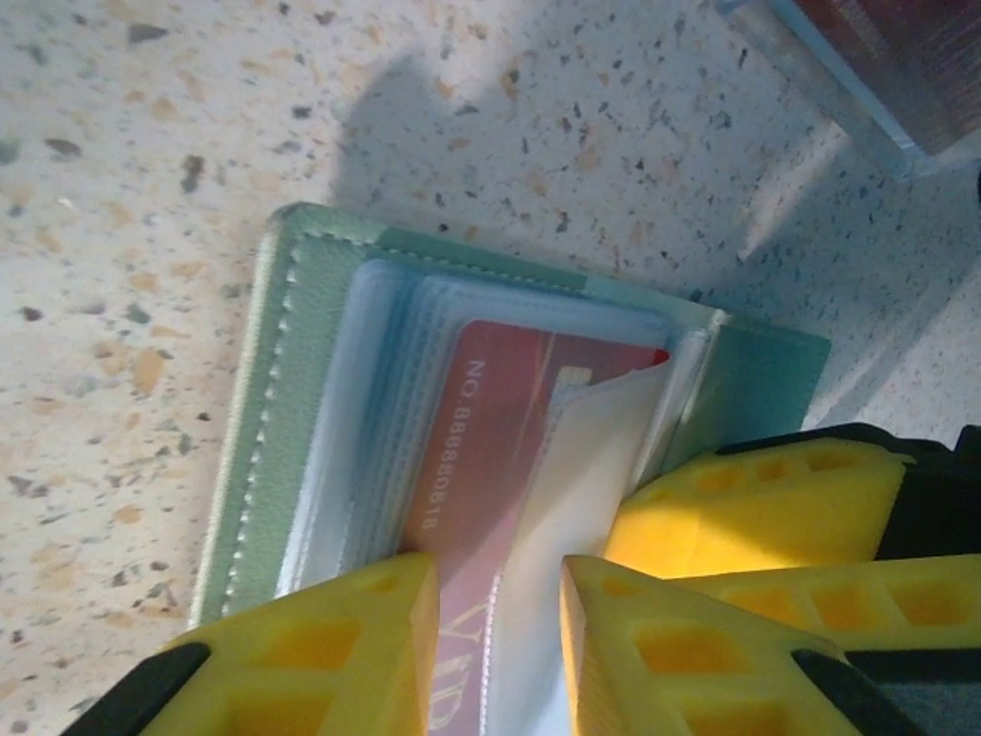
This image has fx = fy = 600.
How close are the fingertips to the red credit card at (509, 368), distance-wise in mm? A rough figure will do. approximately 34 millimeters
